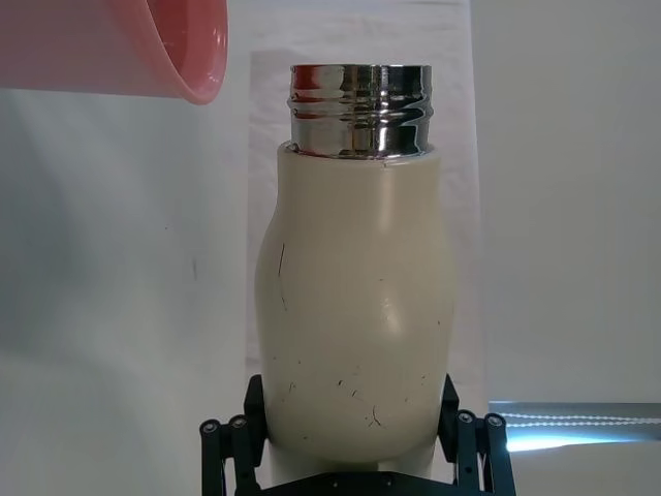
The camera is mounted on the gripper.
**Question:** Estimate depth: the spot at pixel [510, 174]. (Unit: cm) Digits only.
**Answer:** 67.6

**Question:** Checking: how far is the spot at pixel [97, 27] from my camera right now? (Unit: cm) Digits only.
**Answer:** 8.4

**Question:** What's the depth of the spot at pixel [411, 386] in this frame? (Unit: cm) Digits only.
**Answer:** 13.1

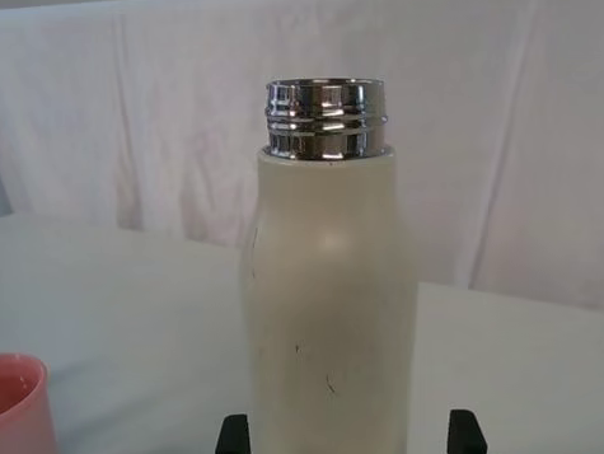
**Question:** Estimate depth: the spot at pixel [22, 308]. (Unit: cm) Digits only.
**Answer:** 52.1

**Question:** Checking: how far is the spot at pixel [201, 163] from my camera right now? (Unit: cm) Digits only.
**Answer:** 72.0

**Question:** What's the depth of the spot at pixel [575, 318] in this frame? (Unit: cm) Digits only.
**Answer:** 45.4

